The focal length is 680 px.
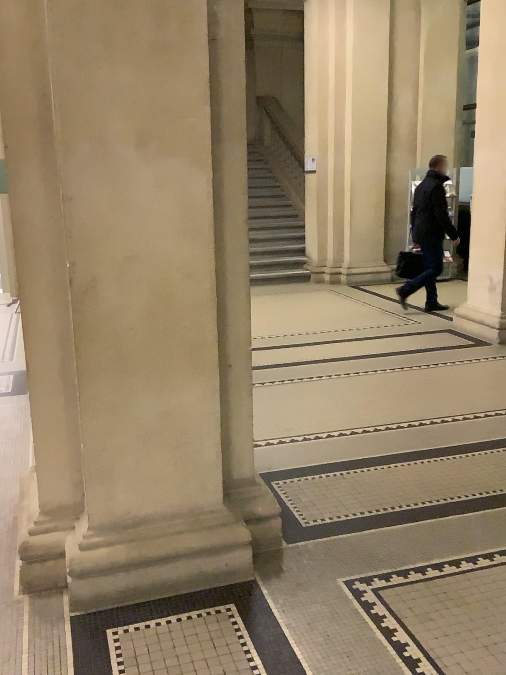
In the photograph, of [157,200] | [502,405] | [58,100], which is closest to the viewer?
[58,100]

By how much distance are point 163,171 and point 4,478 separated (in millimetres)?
2055

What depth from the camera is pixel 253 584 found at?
2.72 m

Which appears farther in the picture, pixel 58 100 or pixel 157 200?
pixel 157 200

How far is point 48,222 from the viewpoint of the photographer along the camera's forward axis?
2.38 m

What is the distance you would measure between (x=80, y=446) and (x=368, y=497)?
1500 millimetres

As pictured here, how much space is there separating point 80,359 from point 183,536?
80 centimetres

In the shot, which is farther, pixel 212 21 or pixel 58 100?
pixel 212 21

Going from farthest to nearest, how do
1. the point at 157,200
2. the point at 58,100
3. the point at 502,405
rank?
the point at 502,405, the point at 157,200, the point at 58,100

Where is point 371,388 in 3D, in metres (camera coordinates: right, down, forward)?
(0.87, 0.38, 5.01)

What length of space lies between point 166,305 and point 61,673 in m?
1.28

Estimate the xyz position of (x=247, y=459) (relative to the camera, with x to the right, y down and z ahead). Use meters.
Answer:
(-0.03, 0.52, 2.94)

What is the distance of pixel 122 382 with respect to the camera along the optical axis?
254 centimetres

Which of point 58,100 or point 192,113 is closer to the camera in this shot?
point 58,100

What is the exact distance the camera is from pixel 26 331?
8.44 feet

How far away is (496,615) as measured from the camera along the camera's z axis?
8.16 ft

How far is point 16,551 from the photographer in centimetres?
282

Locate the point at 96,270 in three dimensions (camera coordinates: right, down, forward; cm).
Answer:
(-56, -24, 242)

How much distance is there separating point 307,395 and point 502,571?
227 cm

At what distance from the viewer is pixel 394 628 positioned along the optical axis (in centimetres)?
243

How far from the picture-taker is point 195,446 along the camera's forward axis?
2.70 m

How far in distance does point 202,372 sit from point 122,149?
887mm

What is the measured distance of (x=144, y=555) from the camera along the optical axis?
8.61ft
